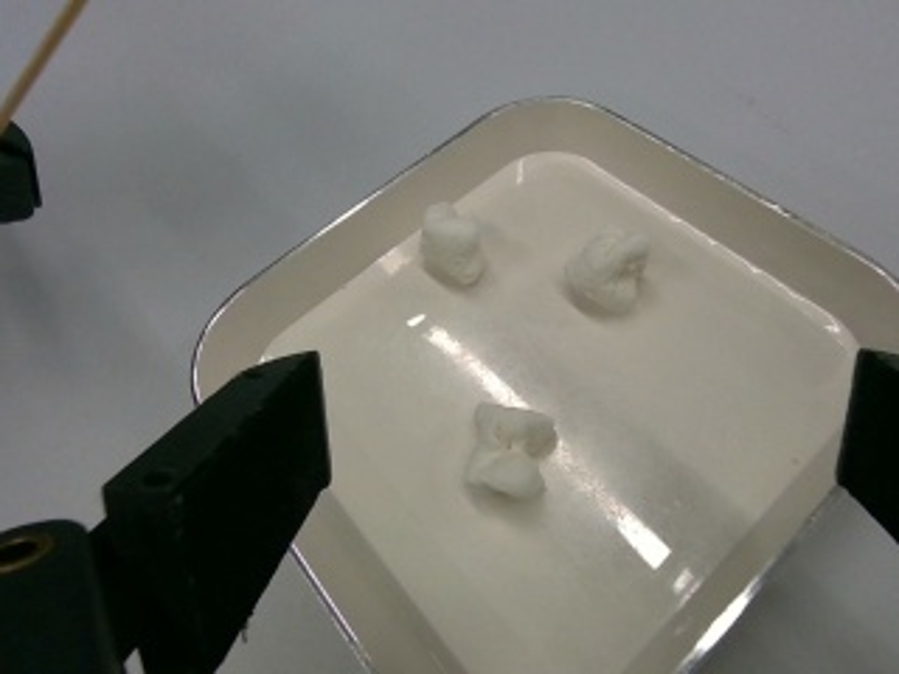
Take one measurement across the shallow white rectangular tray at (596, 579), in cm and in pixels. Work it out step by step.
Physical size ≈ 15.0 cm
Edge pixels: (315, 583), (815, 230)
Size in the image = √((815 - 315)² + (583 - 230)²) = 612 px
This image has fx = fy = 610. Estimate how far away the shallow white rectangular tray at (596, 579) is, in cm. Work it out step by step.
Depth = focal length · physical size / size in the image = 610 · 15.0 / 612 = 15.0 cm
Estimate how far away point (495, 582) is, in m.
0.141
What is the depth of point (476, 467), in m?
0.145
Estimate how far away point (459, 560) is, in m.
0.145
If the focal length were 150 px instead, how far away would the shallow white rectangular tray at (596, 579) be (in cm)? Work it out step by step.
Depth = focal length · physical size / size in the image = 150 · 15.0 / 612 = 3.7 cm
